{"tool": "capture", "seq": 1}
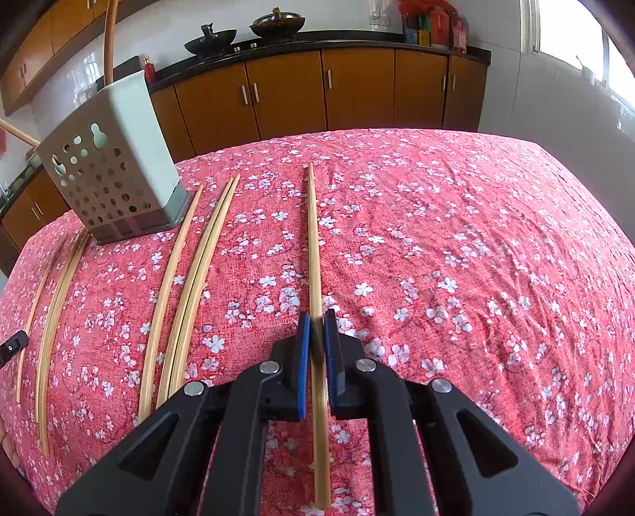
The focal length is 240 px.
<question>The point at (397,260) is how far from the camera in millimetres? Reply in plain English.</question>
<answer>From the viewpoint of this photo, the point at (397,260) is 155mm away.</answer>
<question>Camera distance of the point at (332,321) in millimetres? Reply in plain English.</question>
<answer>From the viewpoint of this photo, the point at (332,321) is 108mm away.</answer>
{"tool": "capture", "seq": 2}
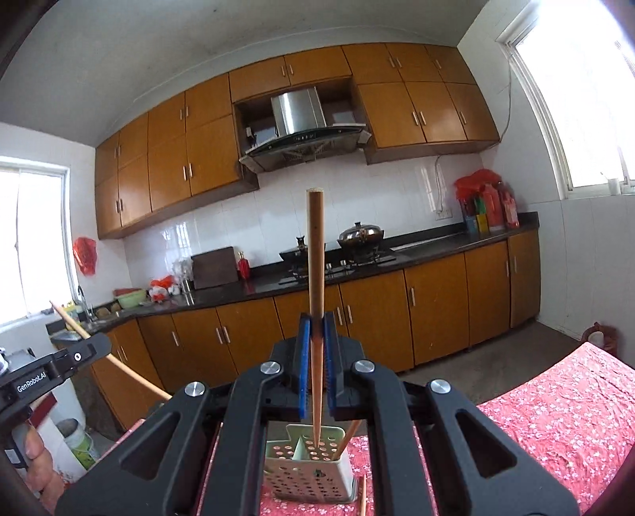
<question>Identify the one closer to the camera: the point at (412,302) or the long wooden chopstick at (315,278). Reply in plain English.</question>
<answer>Of the point at (412,302) and the long wooden chopstick at (315,278), the lower depth value goes to the long wooden chopstick at (315,278).</answer>
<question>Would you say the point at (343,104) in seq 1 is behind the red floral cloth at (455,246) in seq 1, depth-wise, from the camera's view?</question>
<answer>yes</answer>
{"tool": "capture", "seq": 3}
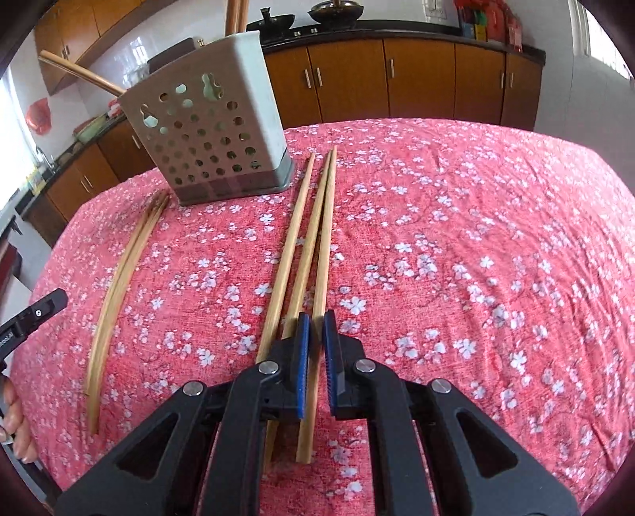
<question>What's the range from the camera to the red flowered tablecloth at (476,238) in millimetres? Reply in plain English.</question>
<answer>Measured from the camera, the red flowered tablecloth at (476,238) is 148mm away.</answer>
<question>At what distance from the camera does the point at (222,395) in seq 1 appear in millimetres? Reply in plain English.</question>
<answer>The distance between the camera and the point at (222,395) in seq 1 comes out to 69mm.</answer>
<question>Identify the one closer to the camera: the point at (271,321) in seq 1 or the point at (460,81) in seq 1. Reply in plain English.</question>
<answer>Measured from the camera, the closer of the point at (271,321) in seq 1 and the point at (460,81) in seq 1 is the point at (271,321) in seq 1.</answer>
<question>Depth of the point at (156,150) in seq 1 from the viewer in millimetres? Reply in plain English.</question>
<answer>The camera is separated from the point at (156,150) in seq 1 by 164mm.</answer>
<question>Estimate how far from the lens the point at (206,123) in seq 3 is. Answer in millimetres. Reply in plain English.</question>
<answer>In camera coordinates, the point at (206,123) in seq 3 has a depth of 160mm.</answer>
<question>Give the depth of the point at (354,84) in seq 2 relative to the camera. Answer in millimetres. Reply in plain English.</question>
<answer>The range from the camera to the point at (354,84) in seq 2 is 1441mm.</answer>
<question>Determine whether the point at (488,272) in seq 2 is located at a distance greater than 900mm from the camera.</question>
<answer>yes</answer>
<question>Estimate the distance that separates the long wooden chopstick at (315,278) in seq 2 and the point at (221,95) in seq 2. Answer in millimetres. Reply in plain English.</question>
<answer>The actual distance between the long wooden chopstick at (315,278) in seq 2 and the point at (221,95) in seq 2 is close to 1978mm.</answer>
